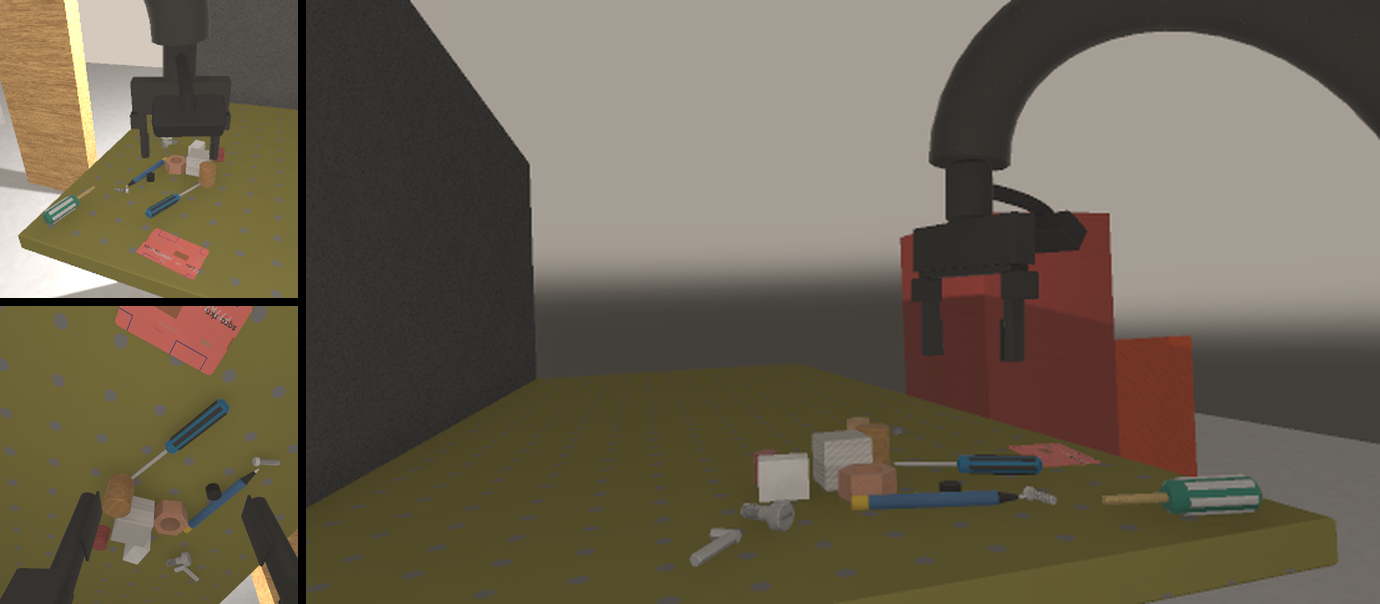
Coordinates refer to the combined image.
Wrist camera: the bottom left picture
The range from the camera to the nut at (170,523) is 11.3 inches.
Looking through the camera, the cylinder at (119,496) is about 8.9 inches away.
Checking the card at (186,330) against the spot at (178,424), the farther from the camera turns out to be the spot at (178,424).
Along the camera's viewing axis, the cube at (135,523) is 9.6 inches out.
In this image, the depth of the screwdriver at (192,430) is roughly 8.0 inches.
Of the spot at (86,384) and the cap at (213,492), the one with the larger depth is the cap at (213,492).
The distance between the lens and the bolt at (264,462) is 9.0 inches.
From where the picture was taken, the pen at (220,501) is about 10.2 inches away.
